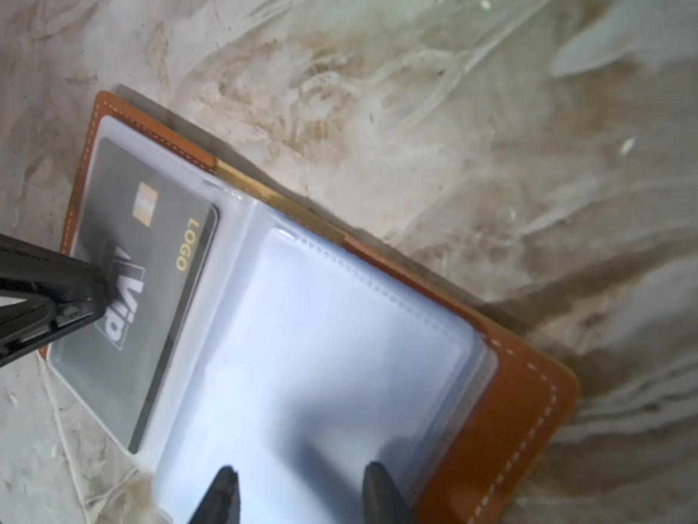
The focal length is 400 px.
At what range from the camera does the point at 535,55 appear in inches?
3.50

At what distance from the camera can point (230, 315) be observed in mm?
110

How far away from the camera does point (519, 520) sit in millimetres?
95

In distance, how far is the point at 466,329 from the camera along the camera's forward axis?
0.09 meters

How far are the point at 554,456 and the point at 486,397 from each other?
18mm

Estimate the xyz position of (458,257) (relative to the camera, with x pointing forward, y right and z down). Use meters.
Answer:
(0.097, 0.025, -0.001)

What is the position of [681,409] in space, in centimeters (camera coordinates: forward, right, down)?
(8.4, 6.2, 2.6)

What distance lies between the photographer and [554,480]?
0.09m

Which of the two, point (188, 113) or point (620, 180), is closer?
point (620, 180)

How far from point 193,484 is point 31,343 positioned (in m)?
0.07

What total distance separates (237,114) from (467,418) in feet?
0.32

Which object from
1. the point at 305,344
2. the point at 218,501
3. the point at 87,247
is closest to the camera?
the point at 218,501

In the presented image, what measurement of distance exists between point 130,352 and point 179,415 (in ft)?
0.09

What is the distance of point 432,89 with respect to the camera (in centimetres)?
9.6

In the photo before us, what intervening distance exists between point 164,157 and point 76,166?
5.7 centimetres

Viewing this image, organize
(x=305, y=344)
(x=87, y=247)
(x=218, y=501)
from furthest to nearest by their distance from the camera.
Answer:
(x=87, y=247) → (x=305, y=344) → (x=218, y=501)

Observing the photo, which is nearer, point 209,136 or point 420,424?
point 420,424

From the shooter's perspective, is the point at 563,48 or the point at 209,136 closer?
the point at 563,48

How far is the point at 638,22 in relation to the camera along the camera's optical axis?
83 mm

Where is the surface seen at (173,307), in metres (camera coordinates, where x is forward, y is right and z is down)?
(0.116, -0.054, 0.013)

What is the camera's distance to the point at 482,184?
94mm

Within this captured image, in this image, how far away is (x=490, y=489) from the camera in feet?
0.30

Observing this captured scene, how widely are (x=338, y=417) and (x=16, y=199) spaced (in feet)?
0.54
